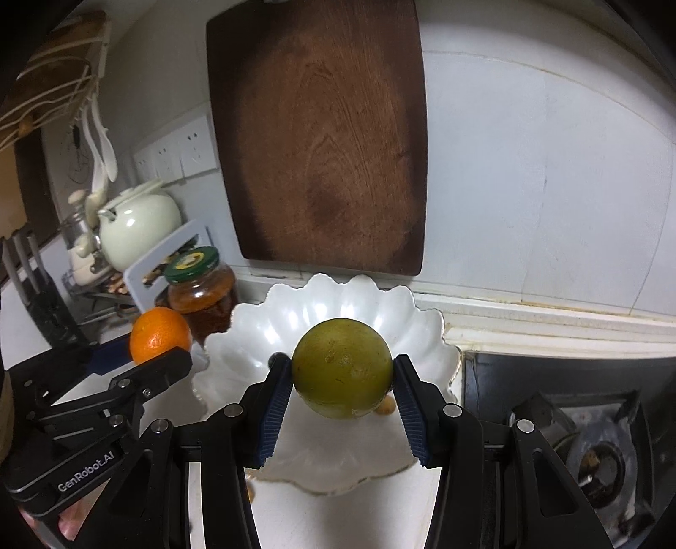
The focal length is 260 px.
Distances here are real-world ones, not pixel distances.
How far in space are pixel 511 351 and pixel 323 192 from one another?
0.324 m

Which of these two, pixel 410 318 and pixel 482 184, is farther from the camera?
pixel 410 318

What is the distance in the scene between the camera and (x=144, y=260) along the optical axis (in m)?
0.276

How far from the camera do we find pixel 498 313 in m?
0.321

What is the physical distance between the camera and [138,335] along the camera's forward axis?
4.68 inches

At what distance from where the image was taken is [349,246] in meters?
0.316

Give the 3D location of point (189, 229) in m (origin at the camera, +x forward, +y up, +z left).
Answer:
(0.365, 0.098, 0.247)

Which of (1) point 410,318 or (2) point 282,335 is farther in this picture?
(2) point 282,335

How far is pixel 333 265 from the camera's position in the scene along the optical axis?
0.340m

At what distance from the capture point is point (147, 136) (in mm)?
328

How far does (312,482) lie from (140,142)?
0.613 meters

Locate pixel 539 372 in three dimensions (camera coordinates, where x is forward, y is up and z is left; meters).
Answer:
(0.259, -0.108, -0.261)

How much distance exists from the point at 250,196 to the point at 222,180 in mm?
83

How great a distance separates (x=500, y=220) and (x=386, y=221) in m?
0.142

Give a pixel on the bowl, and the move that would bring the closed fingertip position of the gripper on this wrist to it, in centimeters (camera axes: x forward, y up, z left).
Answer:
[363,295], offset (23.3, 2.9, -2.9)

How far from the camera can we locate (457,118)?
0.213m

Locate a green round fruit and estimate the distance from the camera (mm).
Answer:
[342,368], 100 mm

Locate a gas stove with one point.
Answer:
(591, 443)

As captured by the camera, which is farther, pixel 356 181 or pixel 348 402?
pixel 356 181

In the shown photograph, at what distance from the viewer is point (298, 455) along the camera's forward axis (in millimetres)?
223
